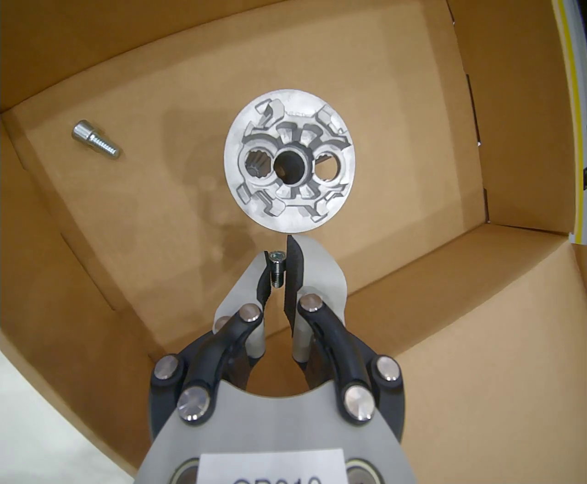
<question>Which is further into the scene, the spot at 84,63 or the spot at 438,353?</question>
<answer>The spot at 438,353</answer>
<question>Hey, which is nearer the camera, the small bolt at 277,272 or the spot at 467,47?</question>
<answer>The small bolt at 277,272</answer>
<question>what is distance of the spot at 447,288 to the camera
Give it in centimeters.</question>
<answer>16.3 centimetres</answer>
<question>What depth would a depth sensor at the camera report for the round metal disc at 290,167 (centimeters)?</question>
<answer>10.0 centimetres</answer>
<question>Which has the larger distance to the camera, the spot at 329,279 or the spot at 101,284?</question>
<answer>The spot at 101,284</answer>
<question>Guess how far the spot at 172,154 is from the lens. Give it in centimeters.</question>
<answer>13.0 centimetres</answer>
